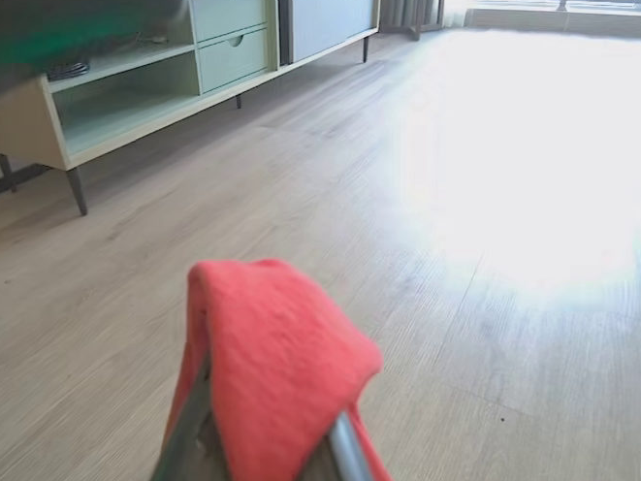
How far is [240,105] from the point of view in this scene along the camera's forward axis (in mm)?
1948

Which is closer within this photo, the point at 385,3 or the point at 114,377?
the point at 114,377

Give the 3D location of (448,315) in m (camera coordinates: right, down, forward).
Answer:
(0.227, 0.135, 0.906)

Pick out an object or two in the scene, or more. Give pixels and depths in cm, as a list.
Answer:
- low sideboard [222, 42]: 149.8 cm

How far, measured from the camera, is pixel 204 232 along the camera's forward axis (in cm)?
113.1

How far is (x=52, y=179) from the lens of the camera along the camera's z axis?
4.535ft

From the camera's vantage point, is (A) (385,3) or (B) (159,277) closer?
(B) (159,277)

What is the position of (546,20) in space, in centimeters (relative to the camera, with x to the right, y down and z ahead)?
(138.3, -135.8, 307.9)

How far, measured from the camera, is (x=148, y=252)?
1057 millimetres

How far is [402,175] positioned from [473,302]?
21.44 inches

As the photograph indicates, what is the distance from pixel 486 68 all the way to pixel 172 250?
190.4cm

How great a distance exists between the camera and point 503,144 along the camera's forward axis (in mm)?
1570

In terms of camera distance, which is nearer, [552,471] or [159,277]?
[552,471]

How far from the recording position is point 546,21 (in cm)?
307.9

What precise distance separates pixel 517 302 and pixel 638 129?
3.625 ft

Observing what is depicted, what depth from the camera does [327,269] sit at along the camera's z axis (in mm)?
1018

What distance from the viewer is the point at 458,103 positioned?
193.1cm

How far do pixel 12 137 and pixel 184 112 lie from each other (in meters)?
0.485
